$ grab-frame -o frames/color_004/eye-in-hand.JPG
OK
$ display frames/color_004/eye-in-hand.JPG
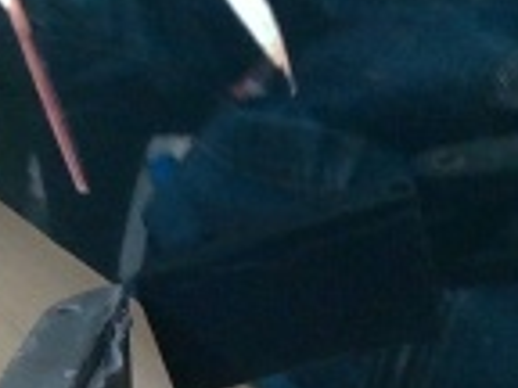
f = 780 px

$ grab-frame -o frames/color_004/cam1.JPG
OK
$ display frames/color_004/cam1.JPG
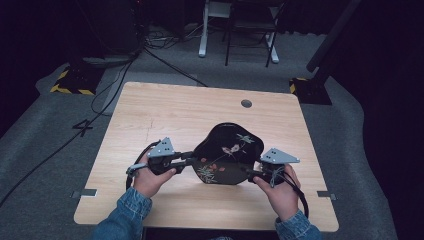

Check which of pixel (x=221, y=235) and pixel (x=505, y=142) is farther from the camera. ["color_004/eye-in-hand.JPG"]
Pixel (x=221, y=235)
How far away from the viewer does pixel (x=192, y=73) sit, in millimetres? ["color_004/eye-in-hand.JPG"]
About 82mm
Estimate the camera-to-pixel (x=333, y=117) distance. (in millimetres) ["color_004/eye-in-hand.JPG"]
About 74mm
